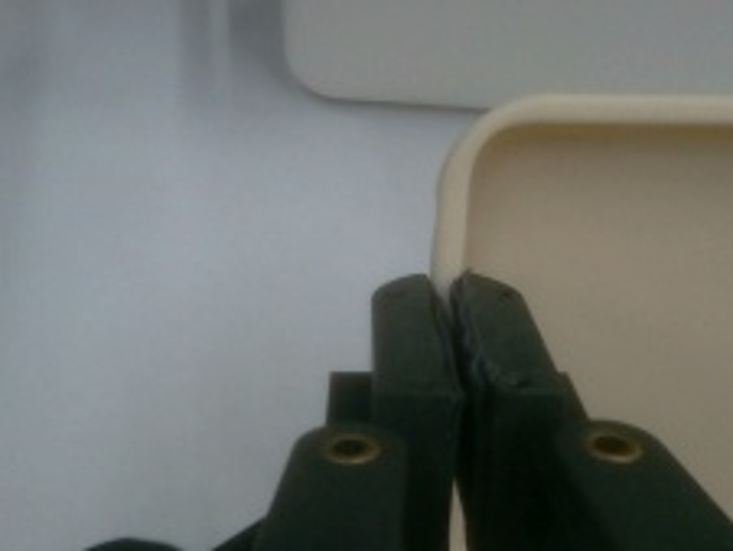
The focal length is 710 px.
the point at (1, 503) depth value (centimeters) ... 17
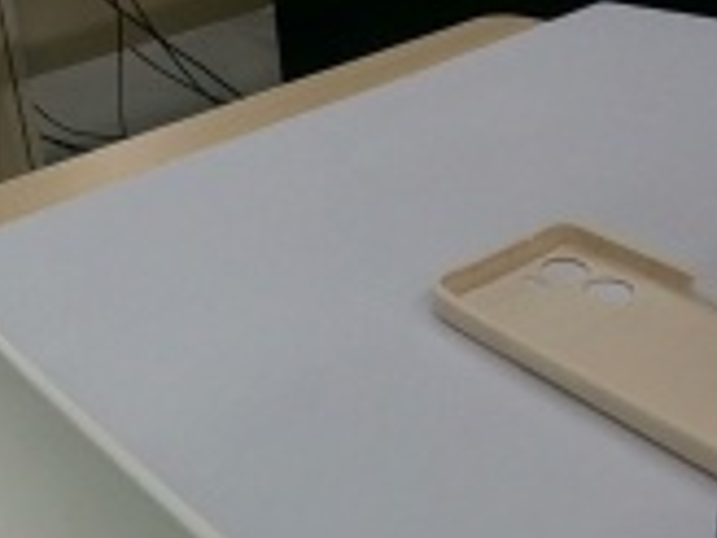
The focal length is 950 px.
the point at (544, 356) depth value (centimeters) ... 34
